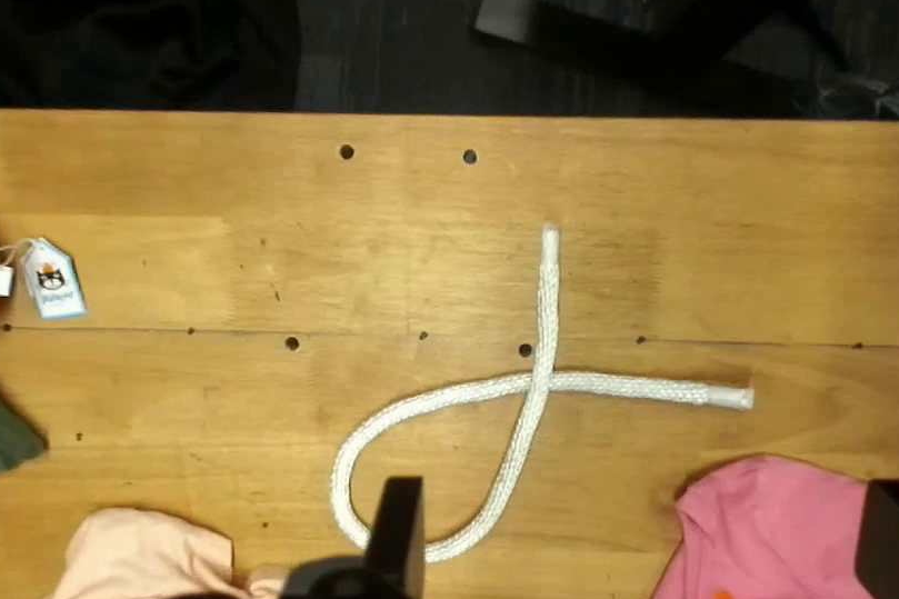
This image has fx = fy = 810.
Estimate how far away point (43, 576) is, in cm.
60.8
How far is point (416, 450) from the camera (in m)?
0.576
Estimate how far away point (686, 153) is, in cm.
52.9
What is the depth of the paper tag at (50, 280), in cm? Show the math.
True size ≈ 5.5 cm
Opposite edges: (37, 238), (63, 318)
Apparent size = √((63 - 37)² + (318 - 238)²) = 84 px
Distance from the camera = focal length × true size / apparent size = 810 × 5.5 / 84 = 53.0 cm
